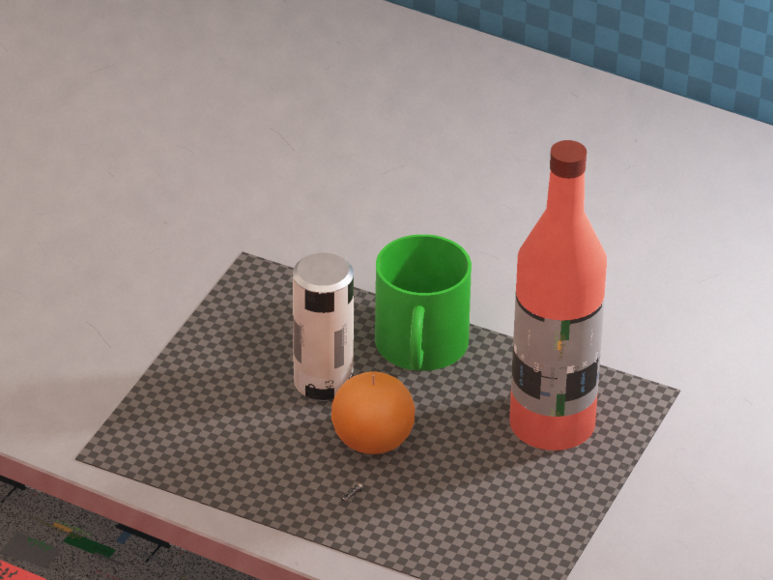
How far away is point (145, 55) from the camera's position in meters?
3.239

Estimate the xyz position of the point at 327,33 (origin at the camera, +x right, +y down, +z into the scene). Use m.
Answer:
(-0.061, -0.263, 3.273)

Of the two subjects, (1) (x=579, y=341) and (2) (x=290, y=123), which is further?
(2) (x=290, y=123)

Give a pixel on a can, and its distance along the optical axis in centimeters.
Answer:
(323, 325), 277.7 centimeters

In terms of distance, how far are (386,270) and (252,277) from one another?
153 millimetres

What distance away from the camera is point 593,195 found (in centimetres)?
307.2

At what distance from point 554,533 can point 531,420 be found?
0.375ft

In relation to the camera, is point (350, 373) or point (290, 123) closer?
point (350, 373)

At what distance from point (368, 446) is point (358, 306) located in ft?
0.719

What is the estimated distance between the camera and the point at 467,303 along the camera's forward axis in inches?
112.42

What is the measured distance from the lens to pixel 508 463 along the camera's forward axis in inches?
109.48

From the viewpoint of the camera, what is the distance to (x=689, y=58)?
10.413 ft

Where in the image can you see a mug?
(422, 302)

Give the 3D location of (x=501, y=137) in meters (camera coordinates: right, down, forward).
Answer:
(0.114, -0.150, 3.141)

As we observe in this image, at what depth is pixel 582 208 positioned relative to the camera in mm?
2658

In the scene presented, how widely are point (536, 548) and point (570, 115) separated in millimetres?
614

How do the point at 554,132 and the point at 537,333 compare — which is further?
the point at 554,132

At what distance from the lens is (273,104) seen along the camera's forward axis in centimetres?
317.8

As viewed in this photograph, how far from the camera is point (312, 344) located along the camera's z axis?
2794 millimetres
